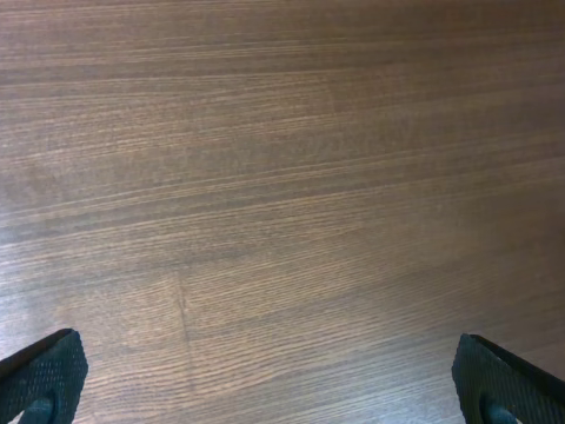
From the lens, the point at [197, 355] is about 295 mm away.
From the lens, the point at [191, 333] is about 297 mm away.
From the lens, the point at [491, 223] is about 371 mm away.
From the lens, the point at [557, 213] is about 389 mm away.
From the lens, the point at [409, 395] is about 325 mm away.
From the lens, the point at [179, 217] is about 310 mm away.
